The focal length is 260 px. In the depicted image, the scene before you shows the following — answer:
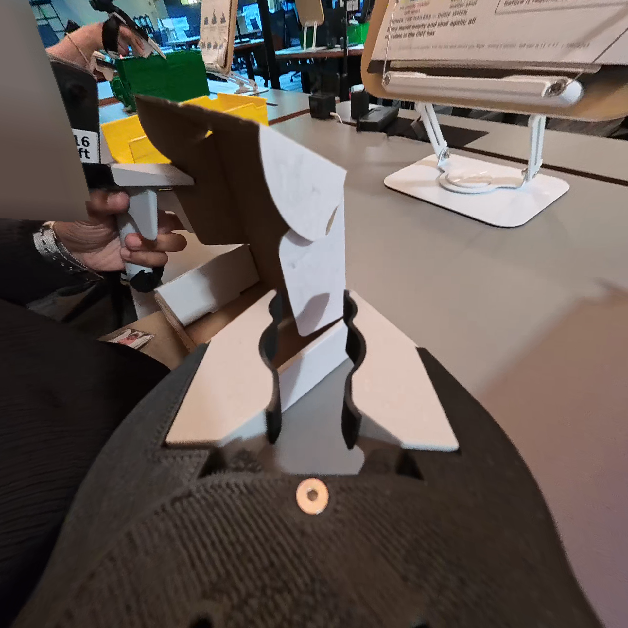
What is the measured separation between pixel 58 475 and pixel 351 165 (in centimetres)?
58.5

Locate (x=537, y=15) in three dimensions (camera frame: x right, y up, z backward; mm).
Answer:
(196, 262, -231)

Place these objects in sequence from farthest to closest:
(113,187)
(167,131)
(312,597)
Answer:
(113,187) > (167,131) > (312,597)

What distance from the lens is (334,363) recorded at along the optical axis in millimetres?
222

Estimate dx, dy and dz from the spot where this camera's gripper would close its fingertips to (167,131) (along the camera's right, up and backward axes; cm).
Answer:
(-9.7, 10.6, -2.2)

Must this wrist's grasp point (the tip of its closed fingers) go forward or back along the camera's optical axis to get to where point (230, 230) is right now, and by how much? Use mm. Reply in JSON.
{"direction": "forward", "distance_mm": 97}

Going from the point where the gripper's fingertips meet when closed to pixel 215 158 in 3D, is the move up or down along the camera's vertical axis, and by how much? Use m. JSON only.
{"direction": "up", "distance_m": 0.097}

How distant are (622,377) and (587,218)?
0.782ft

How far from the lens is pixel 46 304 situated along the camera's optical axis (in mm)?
1460

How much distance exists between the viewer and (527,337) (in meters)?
0.23

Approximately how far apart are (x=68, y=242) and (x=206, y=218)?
14.5 centimetres

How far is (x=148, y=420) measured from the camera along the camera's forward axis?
6.7 cm

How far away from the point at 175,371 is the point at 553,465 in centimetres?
22.9

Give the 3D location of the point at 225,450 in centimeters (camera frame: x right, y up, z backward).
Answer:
(-2.1, -3.3, -6.3)

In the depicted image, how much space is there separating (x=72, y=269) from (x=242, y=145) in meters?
0.26

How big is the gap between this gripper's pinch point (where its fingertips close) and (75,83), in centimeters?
29.4

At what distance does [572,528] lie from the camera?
0.15m

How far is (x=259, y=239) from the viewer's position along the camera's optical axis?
231 millimetres

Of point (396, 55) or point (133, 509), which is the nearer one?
point (133, 509)

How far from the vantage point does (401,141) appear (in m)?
0.57

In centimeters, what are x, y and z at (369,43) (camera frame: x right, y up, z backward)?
(7.6, 36.9, -35.9)

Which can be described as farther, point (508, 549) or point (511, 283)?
point (511, 283)

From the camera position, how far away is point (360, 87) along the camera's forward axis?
0.70 m

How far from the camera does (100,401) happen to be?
9.21 inches

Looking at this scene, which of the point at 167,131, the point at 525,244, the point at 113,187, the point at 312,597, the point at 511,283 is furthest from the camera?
the point at 525,244

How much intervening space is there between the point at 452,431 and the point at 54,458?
254 mm

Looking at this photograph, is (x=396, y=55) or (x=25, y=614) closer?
(x=25, y=614)
